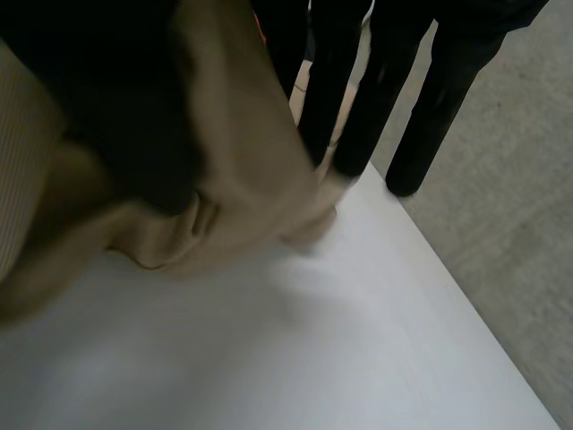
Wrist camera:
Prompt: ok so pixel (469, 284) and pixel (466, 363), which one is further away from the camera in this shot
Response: pixel (469, 284)

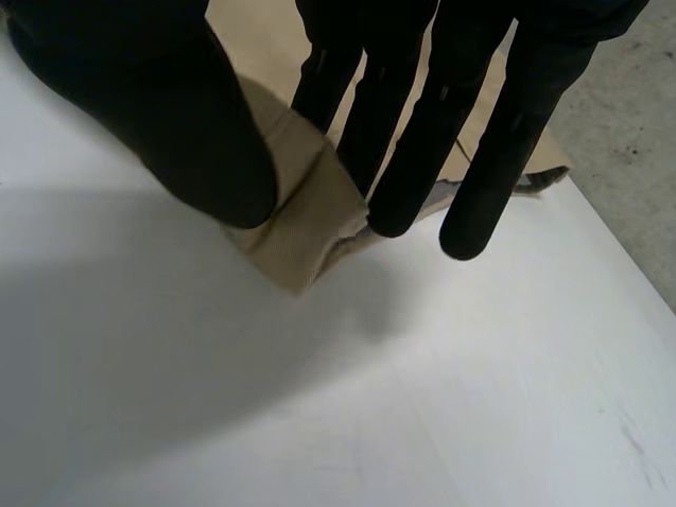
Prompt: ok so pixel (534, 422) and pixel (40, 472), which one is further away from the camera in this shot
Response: pixel (534, 422)

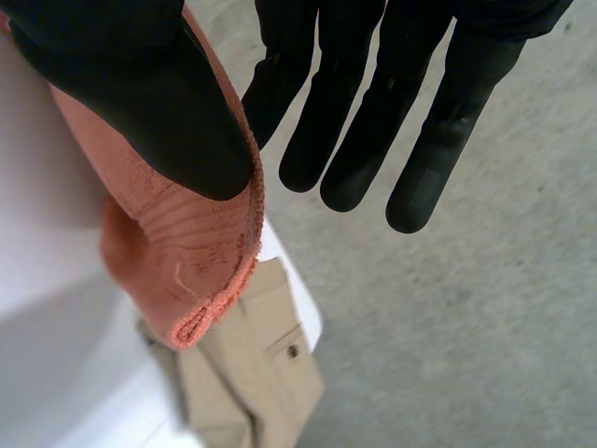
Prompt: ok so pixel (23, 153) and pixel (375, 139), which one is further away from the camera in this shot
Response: pixel (23, 153)

